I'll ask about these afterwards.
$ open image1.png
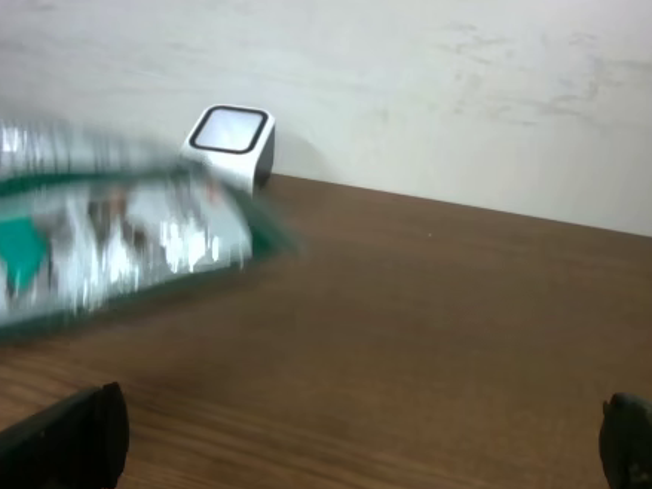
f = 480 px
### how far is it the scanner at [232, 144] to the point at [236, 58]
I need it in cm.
13.5 centimeters.

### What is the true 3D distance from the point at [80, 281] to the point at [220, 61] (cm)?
47.1 centimeters.

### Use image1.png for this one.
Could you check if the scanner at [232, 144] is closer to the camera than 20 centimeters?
No.

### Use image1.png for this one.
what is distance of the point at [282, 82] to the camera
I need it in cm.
60.3 centimeters.

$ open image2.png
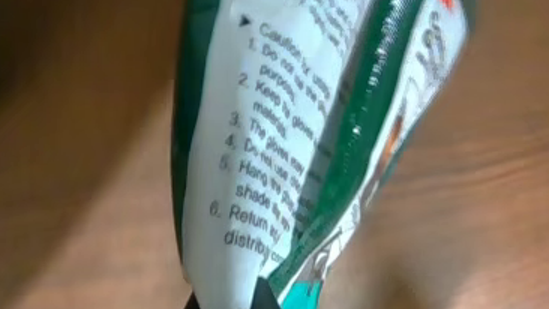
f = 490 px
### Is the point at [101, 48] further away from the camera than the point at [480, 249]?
No.

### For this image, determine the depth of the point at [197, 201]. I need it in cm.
9.4 centimeters.

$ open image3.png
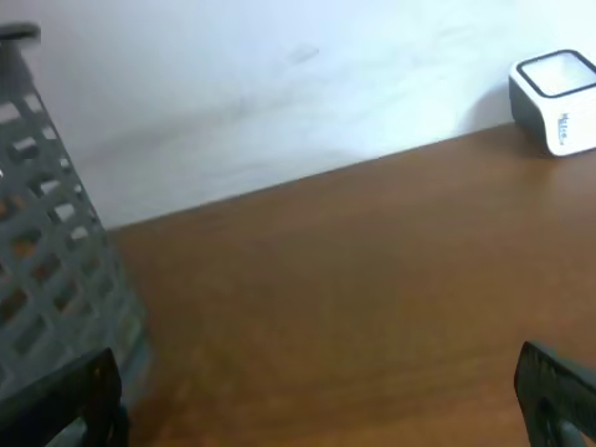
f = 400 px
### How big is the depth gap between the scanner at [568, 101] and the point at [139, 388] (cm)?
7.6 centimeters.

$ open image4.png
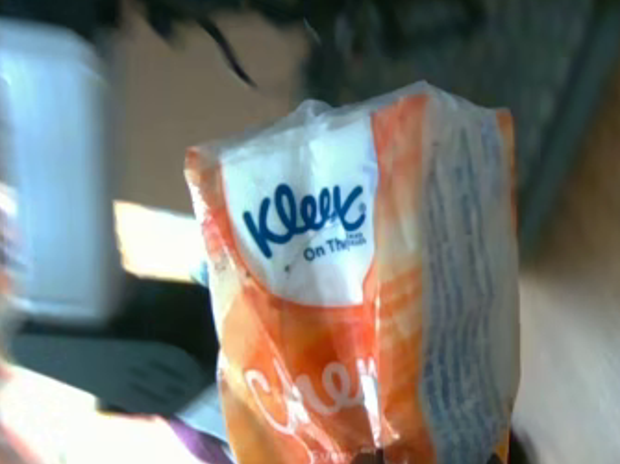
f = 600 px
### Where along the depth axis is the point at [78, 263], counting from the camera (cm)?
37.9 centimeters.

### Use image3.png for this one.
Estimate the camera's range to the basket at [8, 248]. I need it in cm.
24.9 centimeters.

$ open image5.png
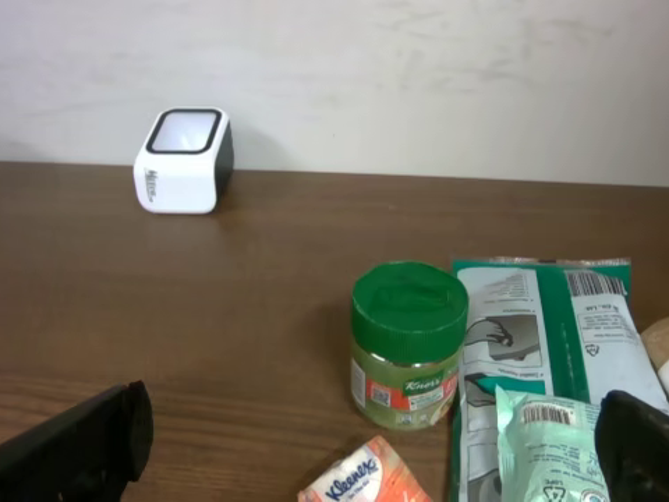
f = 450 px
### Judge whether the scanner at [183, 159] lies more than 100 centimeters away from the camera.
No.

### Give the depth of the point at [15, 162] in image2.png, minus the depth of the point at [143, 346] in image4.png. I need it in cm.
-17.6 centimeters.

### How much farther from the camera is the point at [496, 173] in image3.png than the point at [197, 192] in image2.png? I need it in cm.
35.9 centimeters.

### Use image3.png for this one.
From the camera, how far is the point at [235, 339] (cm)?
36.8 centimeters.

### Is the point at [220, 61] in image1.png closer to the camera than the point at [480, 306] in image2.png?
No.

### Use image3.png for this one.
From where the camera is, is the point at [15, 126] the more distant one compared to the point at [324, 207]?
No.

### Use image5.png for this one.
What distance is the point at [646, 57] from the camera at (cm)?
50.4 centimeters.

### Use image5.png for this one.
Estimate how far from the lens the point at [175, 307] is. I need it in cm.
38.2 centimeters.

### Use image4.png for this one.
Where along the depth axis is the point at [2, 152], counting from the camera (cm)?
34.6 centimeters.

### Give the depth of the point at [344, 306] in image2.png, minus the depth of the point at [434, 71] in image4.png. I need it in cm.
-21.4 centimeters.

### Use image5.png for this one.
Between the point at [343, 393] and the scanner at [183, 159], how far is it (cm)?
32.9 centimeters.

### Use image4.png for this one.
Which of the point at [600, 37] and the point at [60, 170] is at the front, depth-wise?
The point at [60, 170].

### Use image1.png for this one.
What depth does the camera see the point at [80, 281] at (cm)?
20.9 centimeters.

